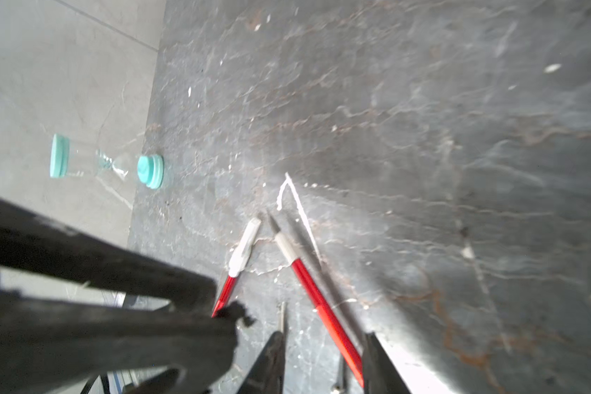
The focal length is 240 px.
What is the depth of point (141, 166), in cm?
31.1
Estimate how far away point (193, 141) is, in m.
0.260
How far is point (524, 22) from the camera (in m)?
0.090
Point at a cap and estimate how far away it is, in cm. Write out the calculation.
Location: (151, 164)
Edge pixels: (150, 155), (150, 187)
Size in pixels = 187 − 155 = 32 px
True size ≈ 3.9 cm
Depth = focal length × true size ÷ size in pixels = 240 × 3.9 ÷ 32 = 29.2 cm
